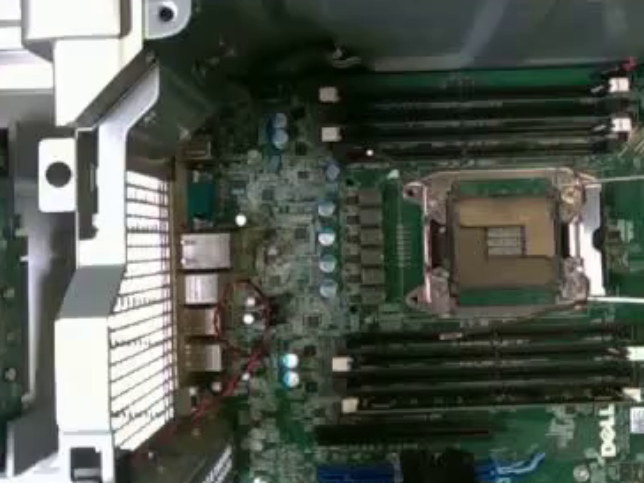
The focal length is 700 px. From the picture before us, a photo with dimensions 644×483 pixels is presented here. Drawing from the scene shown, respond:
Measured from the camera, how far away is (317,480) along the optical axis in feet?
1.199

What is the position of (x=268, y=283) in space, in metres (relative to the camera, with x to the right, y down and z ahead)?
(-0.028, 0.022, 0.370)

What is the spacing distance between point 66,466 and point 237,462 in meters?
0.160

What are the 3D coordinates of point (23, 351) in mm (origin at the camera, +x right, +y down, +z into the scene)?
(-156, 57, 379)

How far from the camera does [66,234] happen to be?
0.395 metres

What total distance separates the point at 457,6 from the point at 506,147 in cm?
12.9

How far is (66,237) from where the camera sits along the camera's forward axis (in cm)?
39.5

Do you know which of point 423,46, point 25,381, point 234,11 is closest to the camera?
point 234,11

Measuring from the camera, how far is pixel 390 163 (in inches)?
14.30

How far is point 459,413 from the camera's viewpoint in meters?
0.360

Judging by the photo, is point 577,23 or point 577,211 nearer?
point 577,23

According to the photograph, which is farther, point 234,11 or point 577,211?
point 577,211

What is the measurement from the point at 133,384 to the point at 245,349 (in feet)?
0.296

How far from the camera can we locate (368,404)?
348mm

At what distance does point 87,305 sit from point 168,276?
0.112m

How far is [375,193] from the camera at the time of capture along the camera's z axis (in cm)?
36.0

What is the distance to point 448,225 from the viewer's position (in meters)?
0.358

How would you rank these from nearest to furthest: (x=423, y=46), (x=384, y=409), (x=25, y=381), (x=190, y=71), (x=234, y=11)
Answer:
(x=234, y=11) < (x=190, y=71) < (x=423, y=46) < (x=384, y=409) < (x=25, y=381)

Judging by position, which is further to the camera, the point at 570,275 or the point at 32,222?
the point at 32,222

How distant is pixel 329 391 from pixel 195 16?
0.692 feet

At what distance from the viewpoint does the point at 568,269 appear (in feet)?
1.154

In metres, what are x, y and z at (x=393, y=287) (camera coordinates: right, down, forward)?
(0.038, 0.024, 0.363)

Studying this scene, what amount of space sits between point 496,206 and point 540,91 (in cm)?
6.5
